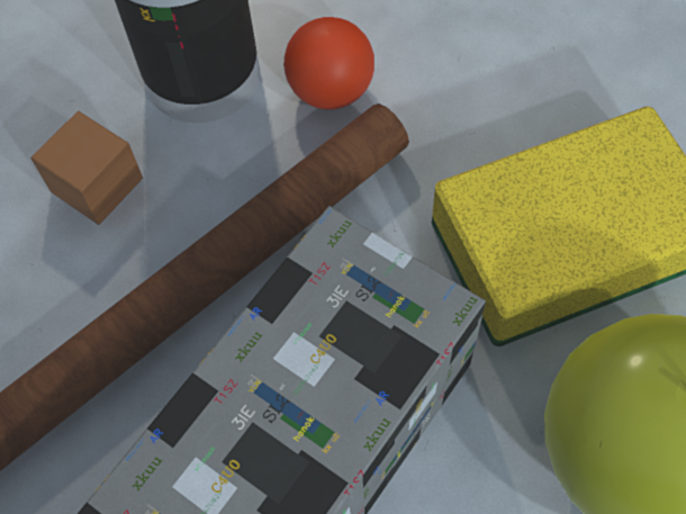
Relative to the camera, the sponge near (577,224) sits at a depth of 395 mm.
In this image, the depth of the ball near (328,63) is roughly 431 mm.
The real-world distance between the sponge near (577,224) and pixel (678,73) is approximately 125 mm.
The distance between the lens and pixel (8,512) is 383 mm.
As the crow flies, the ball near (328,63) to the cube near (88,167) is 116 mm.
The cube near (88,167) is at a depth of 419 mm.
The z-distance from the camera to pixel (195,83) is 437 mm.
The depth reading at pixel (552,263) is 387 mm.
